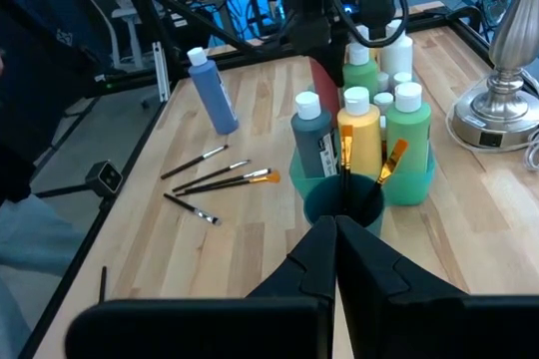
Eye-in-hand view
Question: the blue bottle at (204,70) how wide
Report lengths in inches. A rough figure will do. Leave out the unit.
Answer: 2

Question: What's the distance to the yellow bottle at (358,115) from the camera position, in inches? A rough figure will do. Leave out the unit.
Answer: 14

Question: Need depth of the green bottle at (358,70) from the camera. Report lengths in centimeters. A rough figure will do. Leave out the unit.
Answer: 45

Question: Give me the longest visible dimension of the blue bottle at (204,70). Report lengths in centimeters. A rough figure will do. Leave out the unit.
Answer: 16

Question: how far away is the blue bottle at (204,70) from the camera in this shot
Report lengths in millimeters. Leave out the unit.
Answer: 556

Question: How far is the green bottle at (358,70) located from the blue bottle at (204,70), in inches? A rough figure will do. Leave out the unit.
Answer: 11

